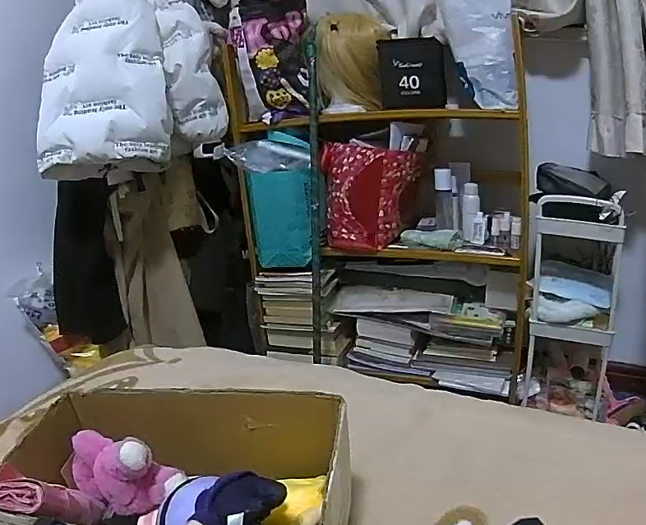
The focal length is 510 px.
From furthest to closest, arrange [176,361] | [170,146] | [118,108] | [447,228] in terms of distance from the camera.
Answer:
[447,228], [170,146], [118,108], [176,361]

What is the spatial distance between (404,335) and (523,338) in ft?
0.973

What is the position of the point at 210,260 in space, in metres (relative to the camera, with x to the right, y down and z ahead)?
(-0.308, -0.009, 1.387)

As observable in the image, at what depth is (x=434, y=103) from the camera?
1083 millimetres

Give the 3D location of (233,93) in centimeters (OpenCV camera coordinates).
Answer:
(-21.2, -42.8, 120.2)

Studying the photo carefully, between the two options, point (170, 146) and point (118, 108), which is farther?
point (170, 146)

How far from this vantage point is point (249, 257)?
4.317 feet

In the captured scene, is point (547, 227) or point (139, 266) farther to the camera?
point (139, 266)

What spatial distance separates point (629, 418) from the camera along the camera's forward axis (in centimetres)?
108.2

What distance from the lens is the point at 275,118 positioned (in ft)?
3.945

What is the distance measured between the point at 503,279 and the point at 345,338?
0.430 m

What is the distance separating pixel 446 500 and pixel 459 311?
838 mm

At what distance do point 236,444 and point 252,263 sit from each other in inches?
37.19

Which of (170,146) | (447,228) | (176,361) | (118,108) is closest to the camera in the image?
(176,361)

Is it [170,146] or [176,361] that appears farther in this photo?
[170,146]

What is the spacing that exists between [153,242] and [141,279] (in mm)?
107

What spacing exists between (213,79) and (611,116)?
3.023 feet

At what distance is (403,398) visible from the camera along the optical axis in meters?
0.564

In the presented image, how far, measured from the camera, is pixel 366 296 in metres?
1.267

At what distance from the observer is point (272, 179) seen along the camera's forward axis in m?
1.170

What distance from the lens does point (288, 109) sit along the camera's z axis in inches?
47.36

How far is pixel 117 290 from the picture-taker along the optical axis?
1263mm

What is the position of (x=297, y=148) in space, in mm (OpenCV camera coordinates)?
(-55, -271, 1176)
